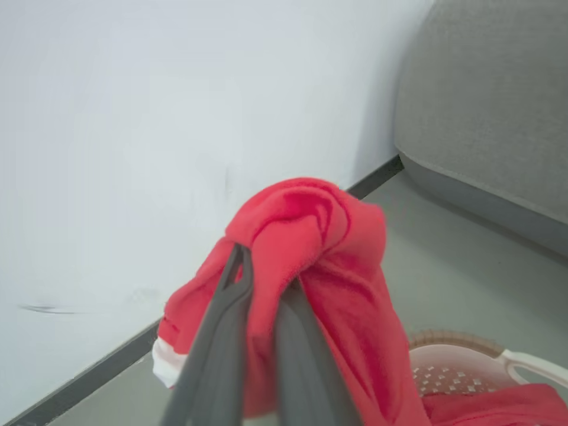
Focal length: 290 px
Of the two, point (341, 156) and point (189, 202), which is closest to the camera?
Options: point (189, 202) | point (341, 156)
point (189, 202)
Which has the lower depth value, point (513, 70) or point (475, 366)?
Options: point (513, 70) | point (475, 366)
point (475, 366)
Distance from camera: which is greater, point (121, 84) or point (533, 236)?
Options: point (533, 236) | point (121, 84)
point (533, 236)
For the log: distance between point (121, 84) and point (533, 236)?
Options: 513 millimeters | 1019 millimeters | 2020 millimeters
513 millimeters
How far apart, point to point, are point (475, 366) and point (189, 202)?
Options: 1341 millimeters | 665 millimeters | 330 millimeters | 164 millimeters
330 millimeters
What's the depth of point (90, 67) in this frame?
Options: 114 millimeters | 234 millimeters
234 millimeters
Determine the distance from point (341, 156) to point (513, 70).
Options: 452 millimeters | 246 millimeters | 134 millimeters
246 millimeters
